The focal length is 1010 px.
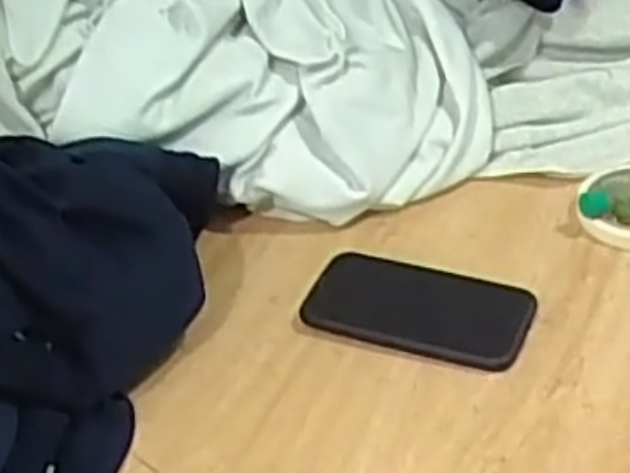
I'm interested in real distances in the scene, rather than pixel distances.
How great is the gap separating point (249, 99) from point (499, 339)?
0.910 ft

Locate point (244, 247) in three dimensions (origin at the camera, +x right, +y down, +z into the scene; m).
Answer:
(-0.055, 0.009, 0.793)

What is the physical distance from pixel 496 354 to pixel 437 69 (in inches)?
11.18

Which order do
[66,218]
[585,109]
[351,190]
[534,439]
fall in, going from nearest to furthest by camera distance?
[534,439]
[66,218]
[351,190]
[585,109]

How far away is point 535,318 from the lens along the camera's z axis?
2.229 feet

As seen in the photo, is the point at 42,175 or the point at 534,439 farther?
the point at 42,175

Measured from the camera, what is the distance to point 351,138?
0.777 meters

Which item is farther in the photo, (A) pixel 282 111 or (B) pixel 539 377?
(A) pixel 282 111

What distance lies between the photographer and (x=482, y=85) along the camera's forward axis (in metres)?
0.848

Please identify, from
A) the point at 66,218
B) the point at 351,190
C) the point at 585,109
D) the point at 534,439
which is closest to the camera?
the point at 534,439

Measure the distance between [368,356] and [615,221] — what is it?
0.214m

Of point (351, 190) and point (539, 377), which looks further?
point (351, 190)

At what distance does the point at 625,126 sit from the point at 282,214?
301 mm

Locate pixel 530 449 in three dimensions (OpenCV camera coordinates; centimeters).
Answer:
(12.8, 12.7, 59.4)

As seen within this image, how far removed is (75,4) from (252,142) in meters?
0.195

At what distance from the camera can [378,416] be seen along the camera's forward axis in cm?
63.7

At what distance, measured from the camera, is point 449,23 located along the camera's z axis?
87.1 centimetres

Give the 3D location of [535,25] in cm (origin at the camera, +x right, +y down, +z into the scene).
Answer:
(20.3, -19.4, 92.0)

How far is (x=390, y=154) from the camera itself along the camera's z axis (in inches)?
31.07

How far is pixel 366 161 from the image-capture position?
77.8 centimetres

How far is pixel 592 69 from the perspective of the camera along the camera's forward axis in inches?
34.50

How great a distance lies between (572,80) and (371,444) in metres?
0.416

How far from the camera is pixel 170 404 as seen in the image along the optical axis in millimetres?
665
